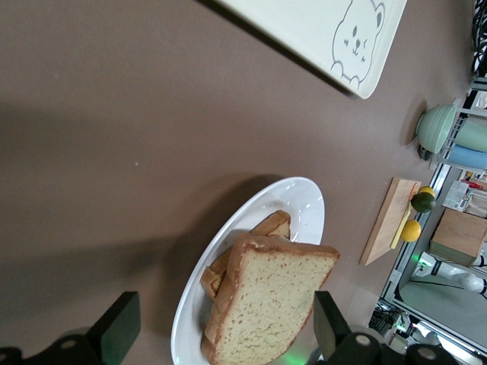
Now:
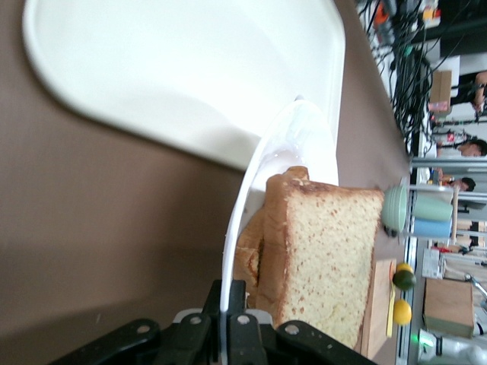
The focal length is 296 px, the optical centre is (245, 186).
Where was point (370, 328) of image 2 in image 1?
[377, 236]
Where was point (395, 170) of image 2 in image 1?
[450, 90]
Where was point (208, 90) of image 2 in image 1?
out of view
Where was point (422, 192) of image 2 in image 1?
[474, 118]
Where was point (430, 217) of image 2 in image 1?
[472, 145]
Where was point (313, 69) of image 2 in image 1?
out of view
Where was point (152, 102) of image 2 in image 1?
out of view
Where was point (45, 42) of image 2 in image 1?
out of view
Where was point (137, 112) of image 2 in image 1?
out of view
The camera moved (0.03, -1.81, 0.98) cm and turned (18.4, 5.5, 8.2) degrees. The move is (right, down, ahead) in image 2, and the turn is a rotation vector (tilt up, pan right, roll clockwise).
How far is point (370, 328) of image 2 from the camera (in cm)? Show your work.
Same point in image 1: (377, 236)
Lens distortion: small
Corrected for the turn = (377, 236) rotated by (-18.4, -5.5, -8.2) degrees = (369, 319)
Disparity in y = 319 - 328 = -9 px, too small to triangulate
Depth by eye ≈ 69.3 cm
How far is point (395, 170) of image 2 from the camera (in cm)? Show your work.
Same point in image 1: (450, 90)
Lens distortion: small
Corrected for the turn = (450, 90) rotated by (-18.4, -5.5, -8.2) degrees = (393, 168)
Disparity in x = 393 - 395 = -2 px, too small to triangulate
Depth by eye ≈ 95.2 cm
